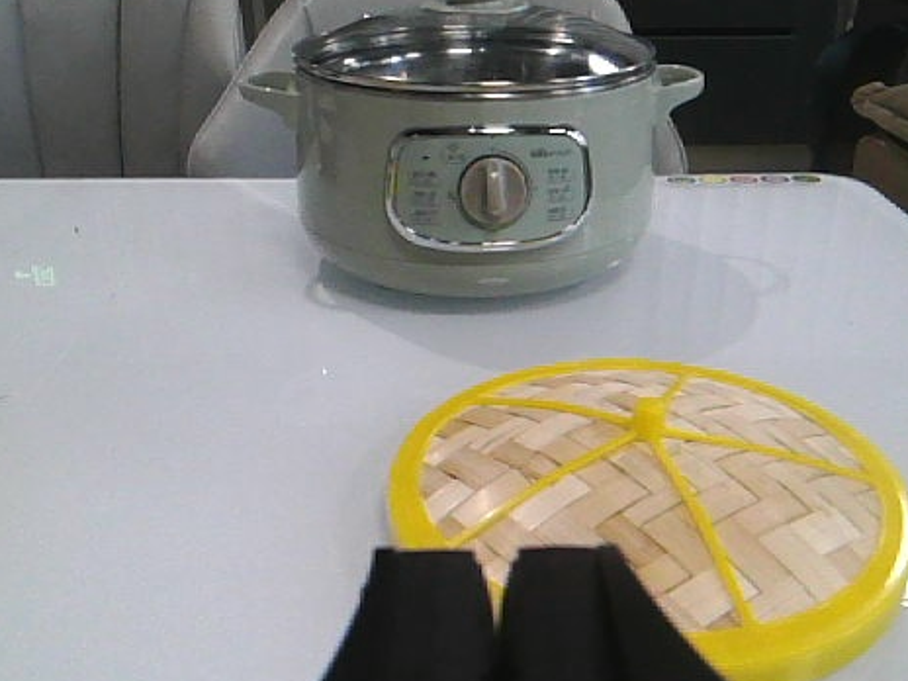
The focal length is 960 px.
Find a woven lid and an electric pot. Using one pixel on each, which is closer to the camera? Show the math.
Woven lid: at (756, 513), depth ≈ 37.3 cm
Electric pot: at (474, 128), depth ≈ 54.9 cm
Comparison: 37.3 < 54.9
Answer: woven lid
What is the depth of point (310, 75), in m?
0.586
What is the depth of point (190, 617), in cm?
36.7
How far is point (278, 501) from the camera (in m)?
0.435
